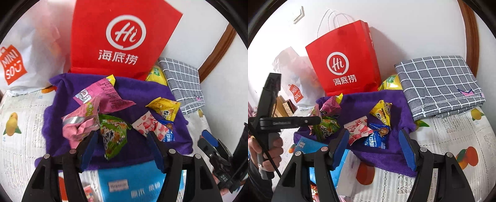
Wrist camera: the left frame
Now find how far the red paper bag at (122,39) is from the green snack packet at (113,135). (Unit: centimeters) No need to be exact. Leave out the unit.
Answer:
19
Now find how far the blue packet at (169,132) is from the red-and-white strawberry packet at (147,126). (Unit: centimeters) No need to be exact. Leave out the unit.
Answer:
7
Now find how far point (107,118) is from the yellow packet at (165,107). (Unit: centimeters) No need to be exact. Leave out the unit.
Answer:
15
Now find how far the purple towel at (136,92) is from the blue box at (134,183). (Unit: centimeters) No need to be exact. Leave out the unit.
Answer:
23
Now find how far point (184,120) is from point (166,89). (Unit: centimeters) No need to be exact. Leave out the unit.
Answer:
12
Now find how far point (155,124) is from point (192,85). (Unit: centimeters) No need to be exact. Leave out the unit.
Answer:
37
